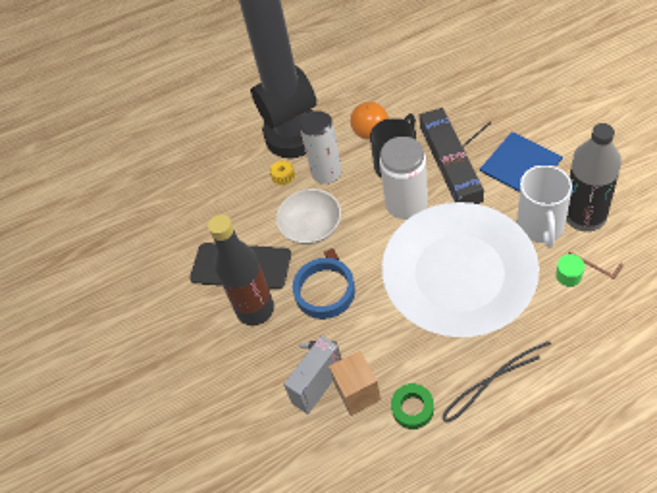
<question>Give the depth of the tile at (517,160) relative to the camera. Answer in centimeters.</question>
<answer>132</answer>
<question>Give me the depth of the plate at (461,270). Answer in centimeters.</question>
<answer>123</answer>
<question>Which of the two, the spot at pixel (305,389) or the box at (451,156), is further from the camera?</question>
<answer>box at (451,156)</answer>
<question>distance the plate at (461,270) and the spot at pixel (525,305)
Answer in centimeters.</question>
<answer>12</answer>
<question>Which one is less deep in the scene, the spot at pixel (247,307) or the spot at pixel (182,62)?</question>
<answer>spot at pixel (247,307)</answer>
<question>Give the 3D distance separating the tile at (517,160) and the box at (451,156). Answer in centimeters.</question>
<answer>11</answer>
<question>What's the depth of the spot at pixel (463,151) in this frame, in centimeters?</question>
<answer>131</answer>
